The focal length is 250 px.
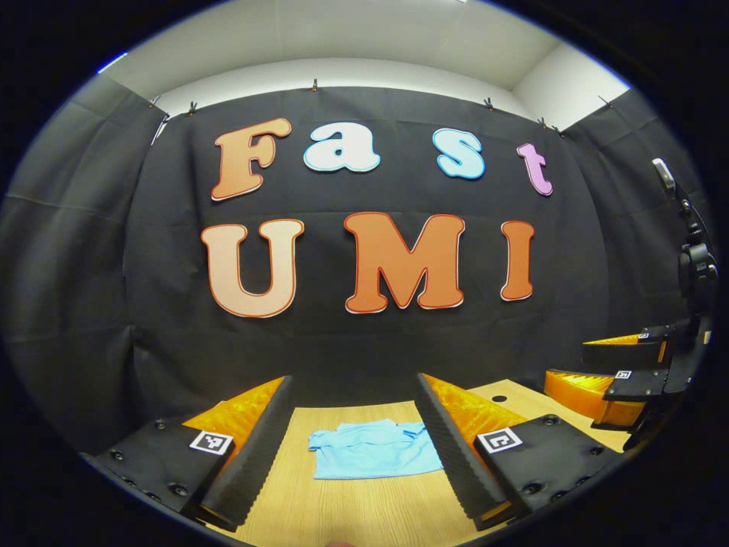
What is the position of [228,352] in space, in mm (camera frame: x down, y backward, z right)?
(283, -648, -429)

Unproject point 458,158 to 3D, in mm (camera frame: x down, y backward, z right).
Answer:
(-424, -666, 307)

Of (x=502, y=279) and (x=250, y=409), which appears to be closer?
(x=250, y=409)

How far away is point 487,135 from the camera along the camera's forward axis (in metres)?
0.68

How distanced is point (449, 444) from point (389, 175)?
2.338 ft

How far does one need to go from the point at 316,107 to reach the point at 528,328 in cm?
115.1

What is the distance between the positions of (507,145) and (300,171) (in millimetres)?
761

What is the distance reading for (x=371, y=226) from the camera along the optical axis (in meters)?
0.65

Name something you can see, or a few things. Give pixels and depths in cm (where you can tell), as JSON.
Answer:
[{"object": "shirt", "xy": [372, 450], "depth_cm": 44.3}, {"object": "table", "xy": [340, 509]}]

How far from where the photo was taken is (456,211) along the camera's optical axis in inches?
26.00

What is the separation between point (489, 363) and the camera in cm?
68.8

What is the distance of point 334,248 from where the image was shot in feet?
2.14

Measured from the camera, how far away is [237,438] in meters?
0.07

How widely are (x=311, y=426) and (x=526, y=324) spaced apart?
784 millimetres

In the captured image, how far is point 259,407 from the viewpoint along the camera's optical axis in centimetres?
9.7

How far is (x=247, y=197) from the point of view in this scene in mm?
647
